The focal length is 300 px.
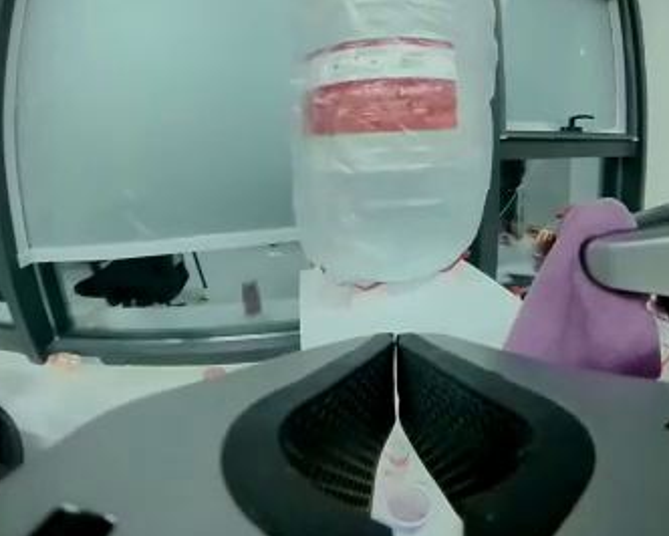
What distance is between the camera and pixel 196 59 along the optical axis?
0.742m

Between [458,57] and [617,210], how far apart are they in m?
0.242

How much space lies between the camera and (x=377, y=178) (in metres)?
0.294

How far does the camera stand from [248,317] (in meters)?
1.248

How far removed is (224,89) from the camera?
2.577ft

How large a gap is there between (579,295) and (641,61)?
1.599m

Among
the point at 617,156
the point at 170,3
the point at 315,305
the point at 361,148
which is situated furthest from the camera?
the point at 617,156

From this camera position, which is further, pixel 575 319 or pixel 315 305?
pixel 315 305

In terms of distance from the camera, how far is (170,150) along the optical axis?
839mm

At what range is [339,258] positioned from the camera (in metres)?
0.345

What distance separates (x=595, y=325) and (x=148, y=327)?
133.6 cm

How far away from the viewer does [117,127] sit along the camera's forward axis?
0.795 meters

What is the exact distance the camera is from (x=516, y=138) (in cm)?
84.3

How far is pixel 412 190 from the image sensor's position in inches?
11.74

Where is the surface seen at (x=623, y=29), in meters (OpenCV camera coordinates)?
(1.282, -1.001, 0.696)

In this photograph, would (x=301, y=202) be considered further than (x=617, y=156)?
No

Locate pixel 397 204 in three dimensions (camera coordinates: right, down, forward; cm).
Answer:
(6.5, -6.5, 30.4)

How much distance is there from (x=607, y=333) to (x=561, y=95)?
1.236 metres

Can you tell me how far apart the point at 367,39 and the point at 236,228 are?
789mm

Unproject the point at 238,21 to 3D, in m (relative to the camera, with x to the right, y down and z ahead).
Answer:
(-0.318, -0.703, 0.707)

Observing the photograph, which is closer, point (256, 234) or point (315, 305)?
point (315, 305)

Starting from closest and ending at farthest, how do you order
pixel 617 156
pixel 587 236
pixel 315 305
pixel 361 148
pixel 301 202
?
pixel 587 236 → pixel 361 148 → pixel 301 202 → pixel 315 305 → pixel 617 156

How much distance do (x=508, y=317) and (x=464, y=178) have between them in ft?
0.595
